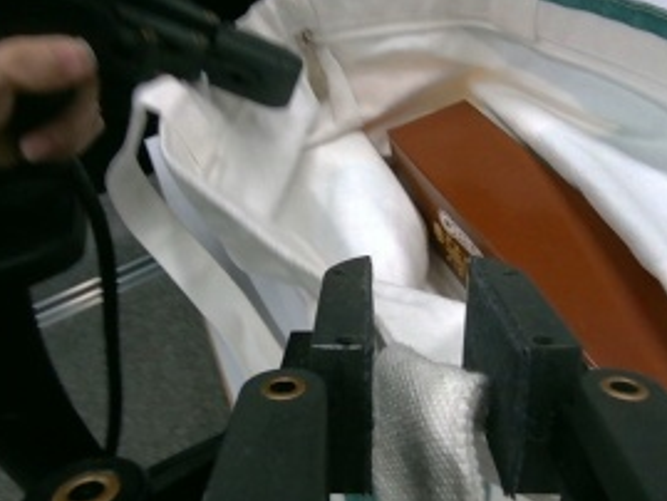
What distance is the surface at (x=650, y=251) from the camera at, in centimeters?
Around 18.8 centimeters.

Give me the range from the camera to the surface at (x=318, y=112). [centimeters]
The depth is 30.7 centimeters.

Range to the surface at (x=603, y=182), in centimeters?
21.7 centimeters from the camera.

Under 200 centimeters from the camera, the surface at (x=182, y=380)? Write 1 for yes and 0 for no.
1

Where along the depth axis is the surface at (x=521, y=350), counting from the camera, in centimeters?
Around 7.3 centimeters.

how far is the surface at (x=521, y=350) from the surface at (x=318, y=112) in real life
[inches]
My estimate is 10.0 inches.

